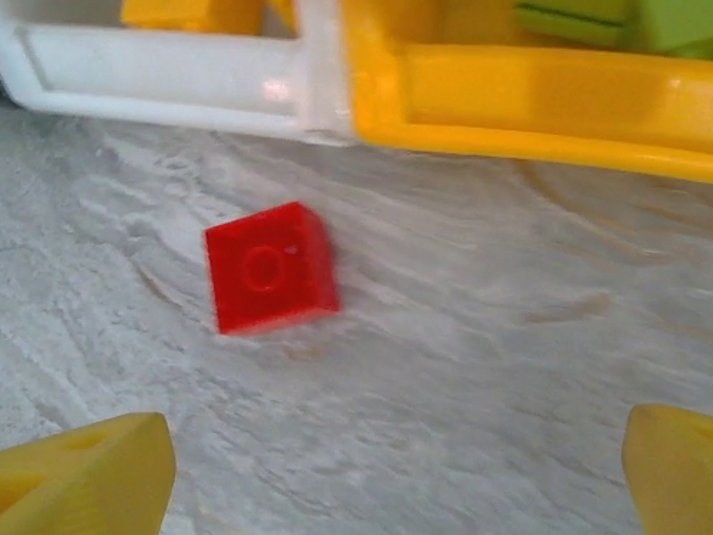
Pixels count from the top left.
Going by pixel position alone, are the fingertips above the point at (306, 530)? yes
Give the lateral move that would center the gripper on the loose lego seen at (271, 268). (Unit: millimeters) 35 mm left
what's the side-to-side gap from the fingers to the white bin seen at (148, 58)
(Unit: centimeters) 7.1 cm left
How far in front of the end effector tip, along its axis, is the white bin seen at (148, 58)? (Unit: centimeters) 9.7 cm
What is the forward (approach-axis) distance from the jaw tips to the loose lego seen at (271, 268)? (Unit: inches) 2.7 in
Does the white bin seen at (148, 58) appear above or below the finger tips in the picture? above
